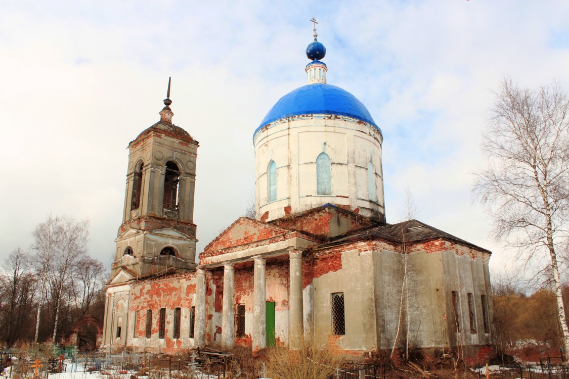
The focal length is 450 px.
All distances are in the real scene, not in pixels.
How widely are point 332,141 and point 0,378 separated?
44.6 ft

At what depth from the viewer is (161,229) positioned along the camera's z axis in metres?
26.3

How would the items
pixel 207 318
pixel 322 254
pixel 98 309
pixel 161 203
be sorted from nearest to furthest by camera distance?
pixel 322 254 < pixel 207 318 < pixel 161 203 < pixel 98 309

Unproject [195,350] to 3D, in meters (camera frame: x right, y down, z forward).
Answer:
(-3.14, 5.69, 15.89)

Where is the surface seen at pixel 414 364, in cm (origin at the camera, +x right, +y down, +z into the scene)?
(347, 466, 1201)

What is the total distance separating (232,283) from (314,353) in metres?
7.85

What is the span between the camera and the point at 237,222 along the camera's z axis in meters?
16.6

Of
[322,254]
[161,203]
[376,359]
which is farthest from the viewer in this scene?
[161,203]

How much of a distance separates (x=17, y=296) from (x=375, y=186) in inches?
1412

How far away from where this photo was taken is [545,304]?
2978 cm

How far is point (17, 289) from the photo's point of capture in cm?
3894

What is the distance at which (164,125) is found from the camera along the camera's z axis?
28.8 m

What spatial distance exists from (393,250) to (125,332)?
1665 centimetres

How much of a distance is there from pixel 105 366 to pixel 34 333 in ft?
85.9

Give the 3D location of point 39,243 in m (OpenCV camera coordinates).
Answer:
(-16.51, 3.66, 30.31)

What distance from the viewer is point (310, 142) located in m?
18.1

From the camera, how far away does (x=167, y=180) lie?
29.2 meters

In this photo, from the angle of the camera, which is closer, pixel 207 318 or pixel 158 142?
pixel 207 318

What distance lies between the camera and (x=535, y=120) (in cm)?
1462

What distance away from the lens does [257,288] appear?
14.9 metres

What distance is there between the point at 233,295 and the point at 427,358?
7.21 metres

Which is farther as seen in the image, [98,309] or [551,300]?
[98,309]

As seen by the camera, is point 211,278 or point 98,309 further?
point 98,309
